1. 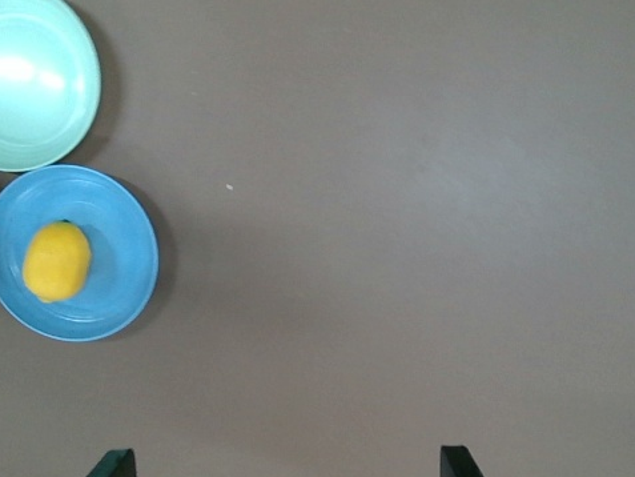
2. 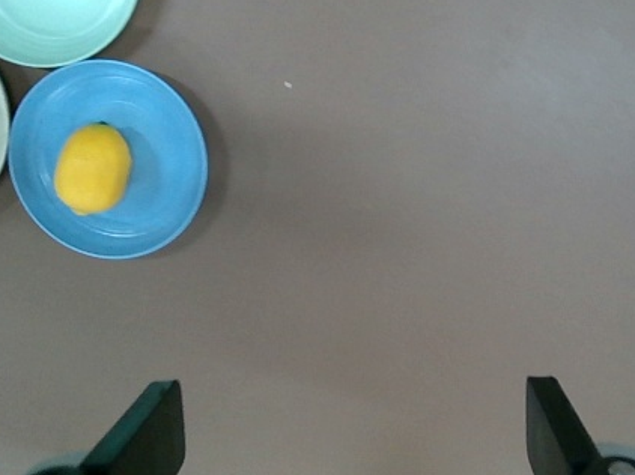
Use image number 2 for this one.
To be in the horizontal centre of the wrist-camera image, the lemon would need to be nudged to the right.
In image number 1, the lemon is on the left.
